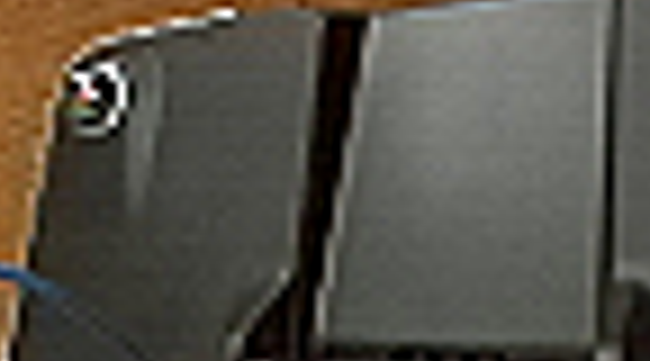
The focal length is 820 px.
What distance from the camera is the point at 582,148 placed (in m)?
0.46

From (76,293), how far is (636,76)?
15.31 inches

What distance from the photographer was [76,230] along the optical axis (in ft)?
1.94

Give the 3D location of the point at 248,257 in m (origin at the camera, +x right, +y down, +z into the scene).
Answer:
(-0.046, 0.048, 0.514)

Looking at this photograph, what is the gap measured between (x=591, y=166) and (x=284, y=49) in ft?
0.70

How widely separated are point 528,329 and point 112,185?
0.31 m

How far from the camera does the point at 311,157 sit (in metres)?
0.52

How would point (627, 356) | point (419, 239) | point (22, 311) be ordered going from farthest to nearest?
point (22, 311), point (419, 239), point (627, 356)

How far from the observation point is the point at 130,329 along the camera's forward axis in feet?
1.79

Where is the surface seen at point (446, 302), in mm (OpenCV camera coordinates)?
(70, 71, 464)

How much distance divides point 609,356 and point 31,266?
1.382 ft

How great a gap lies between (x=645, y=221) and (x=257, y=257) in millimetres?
234

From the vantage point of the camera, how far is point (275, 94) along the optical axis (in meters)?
0.54

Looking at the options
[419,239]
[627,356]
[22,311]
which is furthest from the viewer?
[22,311]

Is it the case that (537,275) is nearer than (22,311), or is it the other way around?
(537,275)

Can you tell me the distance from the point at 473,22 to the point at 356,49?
80 millimetres

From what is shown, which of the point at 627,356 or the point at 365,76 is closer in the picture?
the point at 627,356

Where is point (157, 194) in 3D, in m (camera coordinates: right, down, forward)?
(-0.108, 0.010, 0.565)

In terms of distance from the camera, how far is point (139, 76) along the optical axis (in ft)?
1.96

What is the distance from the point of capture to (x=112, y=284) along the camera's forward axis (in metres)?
0.56

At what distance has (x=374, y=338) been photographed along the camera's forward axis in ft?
1.57

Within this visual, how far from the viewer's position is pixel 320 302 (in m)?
0.50

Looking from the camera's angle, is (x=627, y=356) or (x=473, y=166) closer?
(x=627, y=356)
